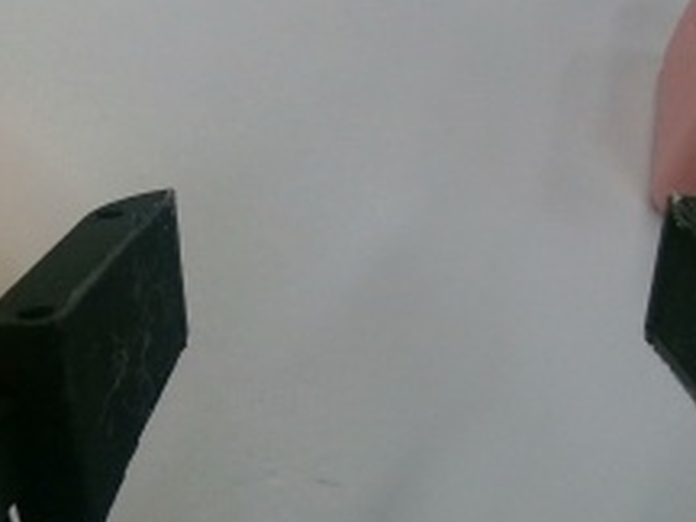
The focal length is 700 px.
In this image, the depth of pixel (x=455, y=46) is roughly 10.6 inches.
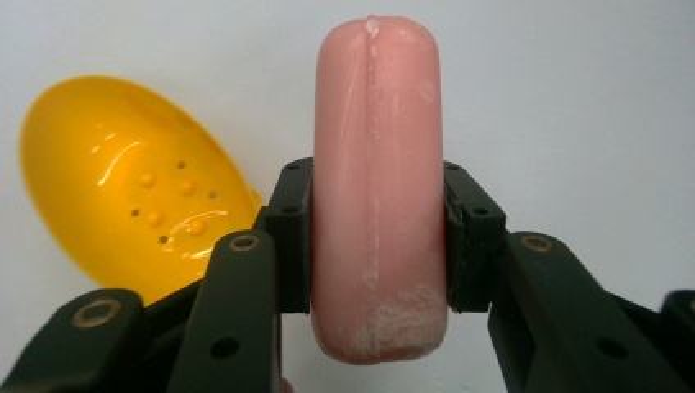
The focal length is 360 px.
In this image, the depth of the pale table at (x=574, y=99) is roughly 8.9 inches.
